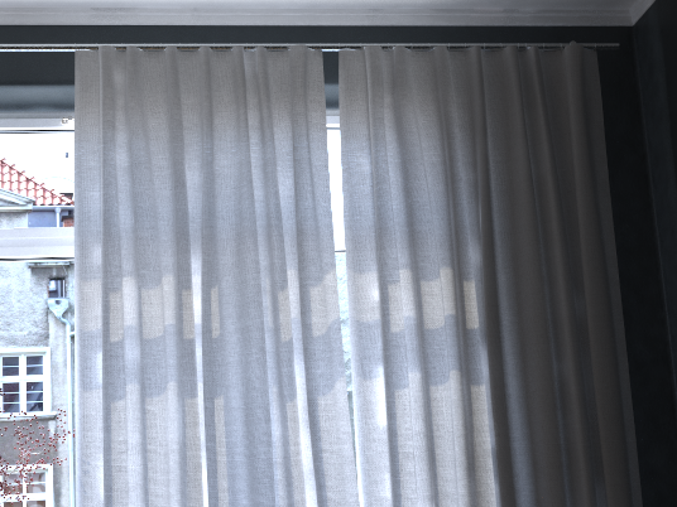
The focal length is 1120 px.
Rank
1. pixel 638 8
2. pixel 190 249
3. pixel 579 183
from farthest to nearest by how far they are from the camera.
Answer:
pixel 638 8
pixel 579 183
pixel 190 249

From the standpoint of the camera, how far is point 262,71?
150 inches

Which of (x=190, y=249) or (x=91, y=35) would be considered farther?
(x=91, y=35)

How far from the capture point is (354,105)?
3877 millimetres

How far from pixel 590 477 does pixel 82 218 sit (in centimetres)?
185

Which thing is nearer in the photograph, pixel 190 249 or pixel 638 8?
pixel 190 249

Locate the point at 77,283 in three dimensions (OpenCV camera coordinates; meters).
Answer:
(-0.84, 0.10, 3.60)

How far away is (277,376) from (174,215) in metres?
0.63

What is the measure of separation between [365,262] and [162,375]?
0.77 metres

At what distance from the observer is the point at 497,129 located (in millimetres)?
3930

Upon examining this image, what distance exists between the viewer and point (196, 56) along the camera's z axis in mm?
3838

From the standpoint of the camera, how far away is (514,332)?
376 cm

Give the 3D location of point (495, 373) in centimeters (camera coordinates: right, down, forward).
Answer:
(51, 40, 366)

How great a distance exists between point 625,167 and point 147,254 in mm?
1786

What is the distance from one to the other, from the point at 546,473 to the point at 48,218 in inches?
77.0

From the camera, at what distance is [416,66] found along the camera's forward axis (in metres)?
3.95

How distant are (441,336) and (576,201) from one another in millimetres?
697

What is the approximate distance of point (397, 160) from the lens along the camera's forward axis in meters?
3.85

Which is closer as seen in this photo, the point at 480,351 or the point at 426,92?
the point at 480,351

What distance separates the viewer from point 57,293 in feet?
13.0

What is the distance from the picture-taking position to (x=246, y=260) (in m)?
3.64

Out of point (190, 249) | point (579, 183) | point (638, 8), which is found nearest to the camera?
point (190, 249)

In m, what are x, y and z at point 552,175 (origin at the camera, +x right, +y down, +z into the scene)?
(0.73, -0.26, 3.86)
